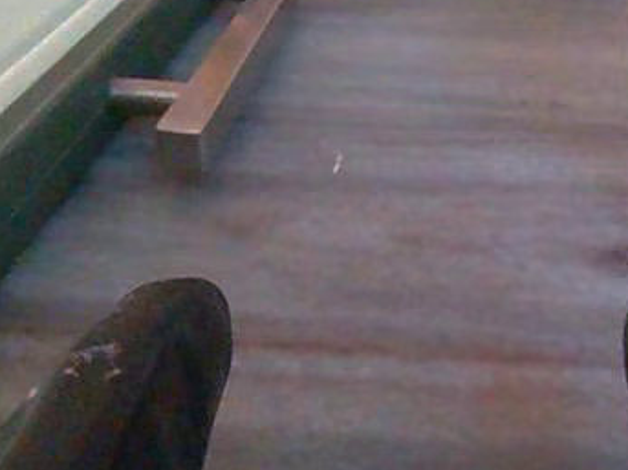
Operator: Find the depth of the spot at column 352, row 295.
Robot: Looks like 6.0 in.
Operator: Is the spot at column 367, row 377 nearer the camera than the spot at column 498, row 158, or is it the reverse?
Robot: The spot at column 367, row 377.
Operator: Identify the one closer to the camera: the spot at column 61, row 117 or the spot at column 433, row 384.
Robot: The spot at column 433, row 384 is closest.
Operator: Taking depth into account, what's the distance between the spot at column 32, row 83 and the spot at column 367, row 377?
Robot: Estimated: 4.2 in.
